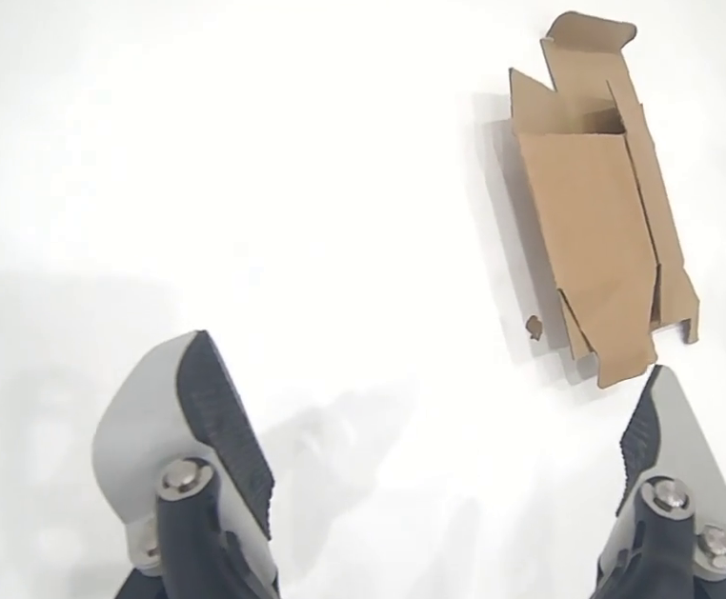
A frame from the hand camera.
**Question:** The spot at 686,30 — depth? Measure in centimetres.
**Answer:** 35.5 centimetres

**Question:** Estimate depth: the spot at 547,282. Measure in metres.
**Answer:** 0.250 metres

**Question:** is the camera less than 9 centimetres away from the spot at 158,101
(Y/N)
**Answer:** N

